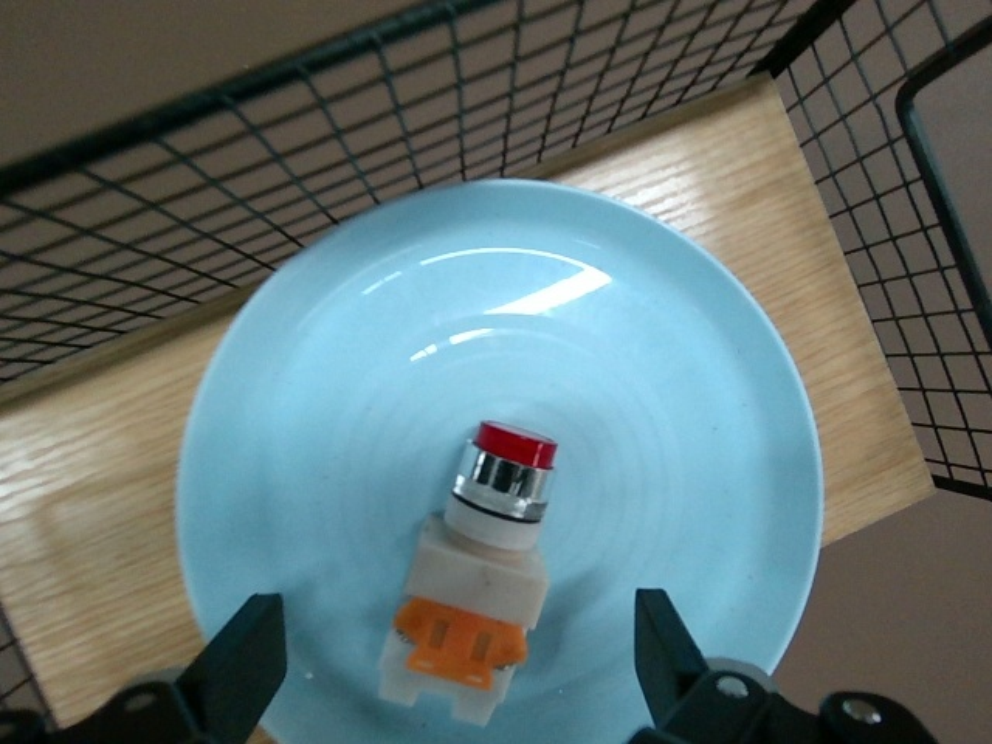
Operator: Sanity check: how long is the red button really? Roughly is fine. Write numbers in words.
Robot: three inches
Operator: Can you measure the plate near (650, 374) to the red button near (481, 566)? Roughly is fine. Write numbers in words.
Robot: three inches
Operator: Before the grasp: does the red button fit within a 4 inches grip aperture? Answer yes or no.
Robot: yes
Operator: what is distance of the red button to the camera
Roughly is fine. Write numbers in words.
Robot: seven inches
